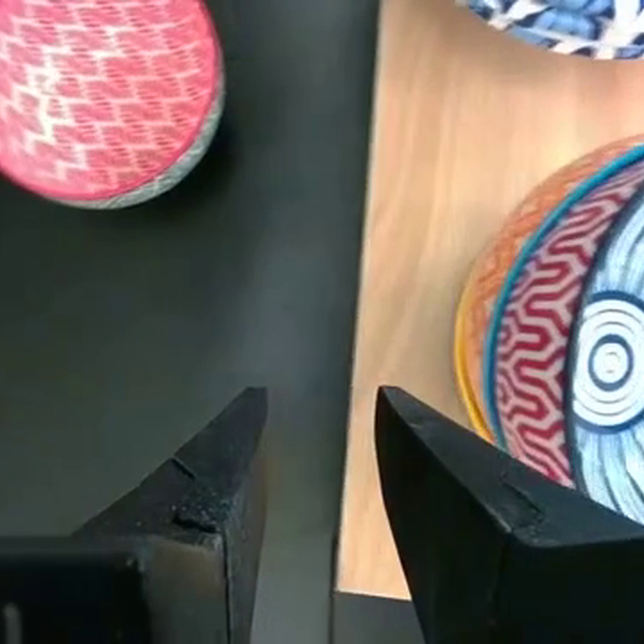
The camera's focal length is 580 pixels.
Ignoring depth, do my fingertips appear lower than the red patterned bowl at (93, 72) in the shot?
Yes
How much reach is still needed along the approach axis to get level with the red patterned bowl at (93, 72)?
9.4 in
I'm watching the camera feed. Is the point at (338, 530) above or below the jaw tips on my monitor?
Below
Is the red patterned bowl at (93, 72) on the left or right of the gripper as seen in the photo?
Left
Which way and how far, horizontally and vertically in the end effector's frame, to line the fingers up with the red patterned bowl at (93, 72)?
Left: 4.4 in, up: 2.8 in
